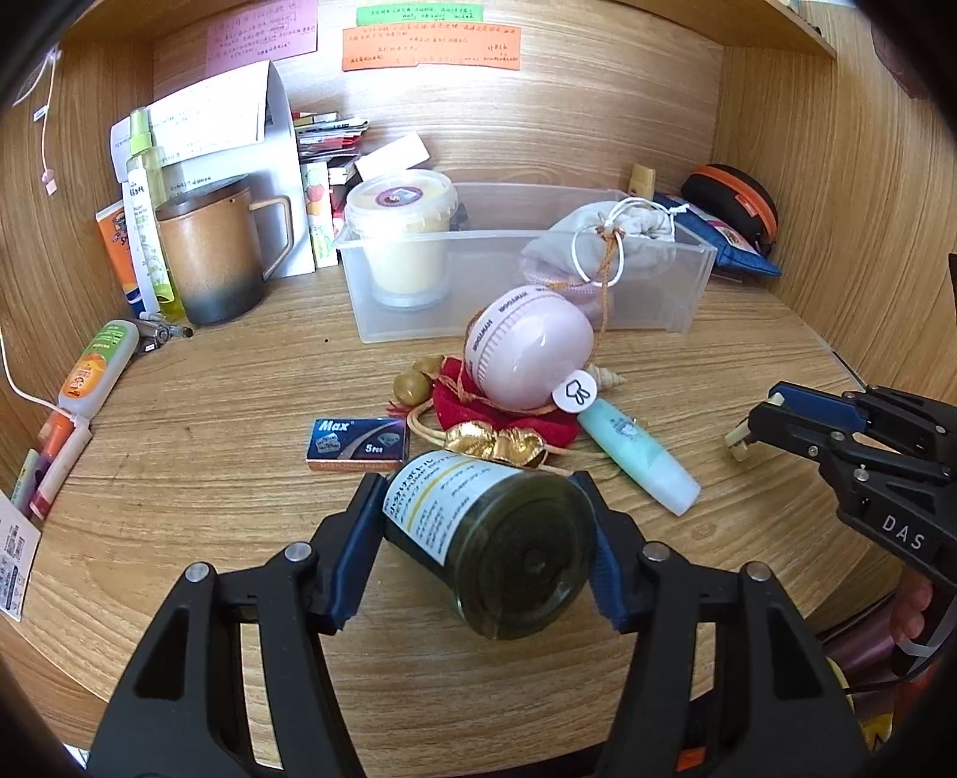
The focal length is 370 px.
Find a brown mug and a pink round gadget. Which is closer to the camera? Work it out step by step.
Brown mug: at (207, 225), depth ≈ 20.1 cm
Pink round gadget: at (530, 339), depth ≈ 15.5 cm
Compare the depths: 15.5 < 20.1
Closer to the camera: pink round gadget
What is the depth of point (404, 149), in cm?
31.0
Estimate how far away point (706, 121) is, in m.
0.364
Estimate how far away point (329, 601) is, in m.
0.061
